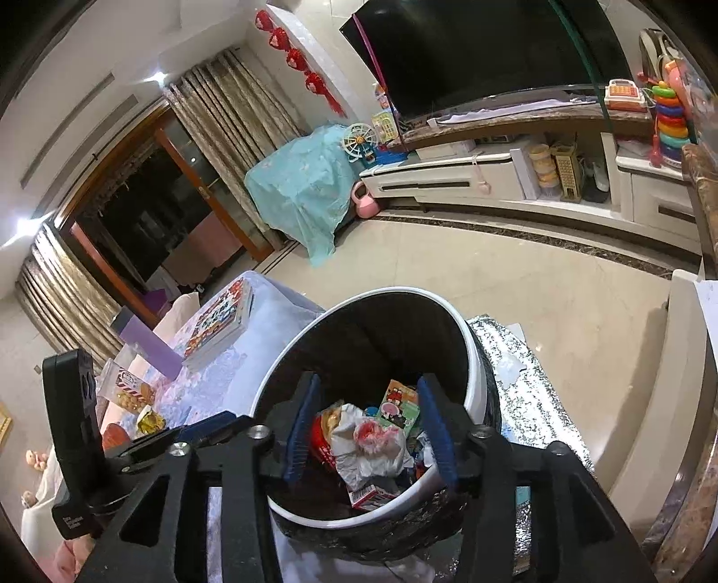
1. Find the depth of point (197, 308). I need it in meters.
About 2.107 meters.
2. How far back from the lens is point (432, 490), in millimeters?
About 111 millimeters.
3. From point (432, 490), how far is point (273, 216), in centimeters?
About 234.4 centimeters.
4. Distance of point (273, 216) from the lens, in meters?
About 2.143 meters.
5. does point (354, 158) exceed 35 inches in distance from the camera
Yes.
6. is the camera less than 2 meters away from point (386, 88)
Yes.
